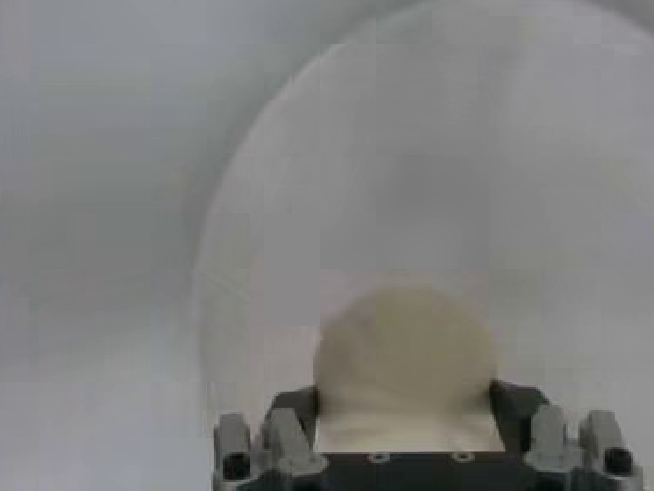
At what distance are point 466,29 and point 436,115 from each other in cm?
4.4

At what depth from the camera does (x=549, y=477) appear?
0.145 metres

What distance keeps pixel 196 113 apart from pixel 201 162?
2.3 centimetres

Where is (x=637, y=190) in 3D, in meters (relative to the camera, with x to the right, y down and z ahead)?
(0.162, -0.029, 0.288)

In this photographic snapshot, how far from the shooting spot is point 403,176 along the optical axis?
280 millimetres

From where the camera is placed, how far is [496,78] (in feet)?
0.916

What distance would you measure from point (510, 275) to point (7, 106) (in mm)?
246

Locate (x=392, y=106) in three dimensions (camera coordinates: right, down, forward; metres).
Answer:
(0.032, -0.066, 0.277)

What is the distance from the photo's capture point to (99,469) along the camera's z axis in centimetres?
27.7

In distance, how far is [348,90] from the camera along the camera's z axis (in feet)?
0.904

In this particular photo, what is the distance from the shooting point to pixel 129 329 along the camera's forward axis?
10.89 inches

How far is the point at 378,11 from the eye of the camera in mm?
282

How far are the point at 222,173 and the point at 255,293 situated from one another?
0.190 ft

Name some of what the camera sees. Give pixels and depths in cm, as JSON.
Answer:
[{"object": "plate", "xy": [552, 161], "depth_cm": 28.4}]

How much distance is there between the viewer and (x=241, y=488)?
5.68 inches
